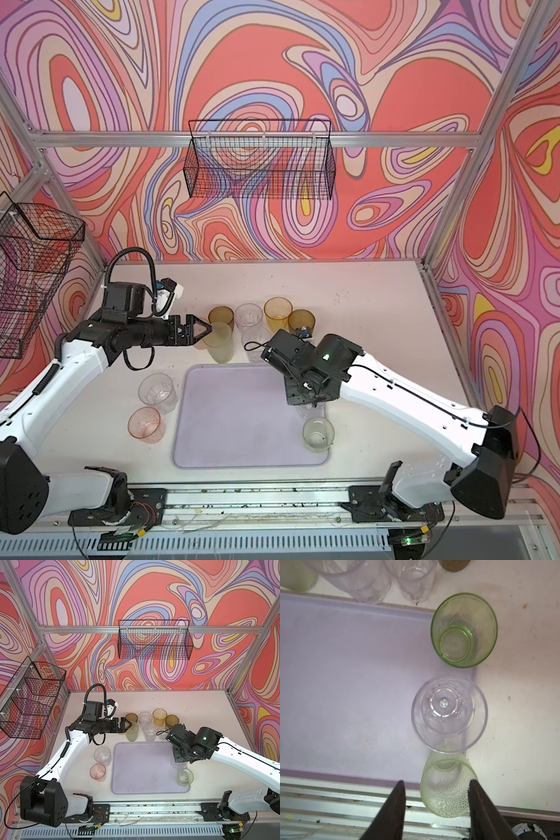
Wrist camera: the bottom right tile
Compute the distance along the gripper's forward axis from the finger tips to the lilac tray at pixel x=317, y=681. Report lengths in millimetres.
Approximately 179 millimetres.

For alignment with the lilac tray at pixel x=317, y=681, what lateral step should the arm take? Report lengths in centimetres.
18.6 centimetres to the left.

